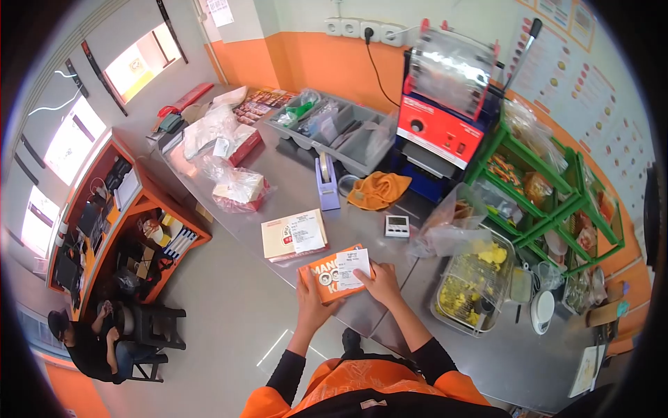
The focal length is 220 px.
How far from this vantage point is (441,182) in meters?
0.681

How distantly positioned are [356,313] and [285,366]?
0.574 metres

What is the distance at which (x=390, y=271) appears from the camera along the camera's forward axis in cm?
50.6

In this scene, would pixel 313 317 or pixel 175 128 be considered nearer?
pixel 313 317

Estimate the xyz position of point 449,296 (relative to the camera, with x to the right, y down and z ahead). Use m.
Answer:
(0.316, 0.219, 0.497)

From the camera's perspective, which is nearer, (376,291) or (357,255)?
(376,291)

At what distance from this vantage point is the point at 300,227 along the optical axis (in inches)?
22.96

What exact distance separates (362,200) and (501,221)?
1.543 ft

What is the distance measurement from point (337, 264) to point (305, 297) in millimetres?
114

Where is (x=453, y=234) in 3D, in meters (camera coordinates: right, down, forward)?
(0.274, 0.042, 0.440)

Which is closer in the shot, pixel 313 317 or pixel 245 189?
pixel 313 317

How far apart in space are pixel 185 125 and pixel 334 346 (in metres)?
1.776

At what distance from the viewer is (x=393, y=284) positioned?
47.2 centimetres

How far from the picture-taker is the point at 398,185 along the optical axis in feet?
2.086

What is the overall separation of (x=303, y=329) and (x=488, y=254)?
55.0 cm

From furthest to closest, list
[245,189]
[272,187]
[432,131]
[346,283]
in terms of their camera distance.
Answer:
[272,187]
[245,189]
[346,283]
[432,131]

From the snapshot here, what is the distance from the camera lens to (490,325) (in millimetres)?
402

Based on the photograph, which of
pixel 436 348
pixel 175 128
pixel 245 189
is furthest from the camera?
pixel 175 128

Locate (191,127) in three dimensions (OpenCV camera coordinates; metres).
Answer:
(-0.813, -0.509, 0.956)

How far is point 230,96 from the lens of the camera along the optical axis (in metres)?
1.031

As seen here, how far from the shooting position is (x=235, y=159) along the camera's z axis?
78.6cm

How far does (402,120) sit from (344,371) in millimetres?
568

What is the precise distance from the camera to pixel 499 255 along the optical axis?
1.615 feet
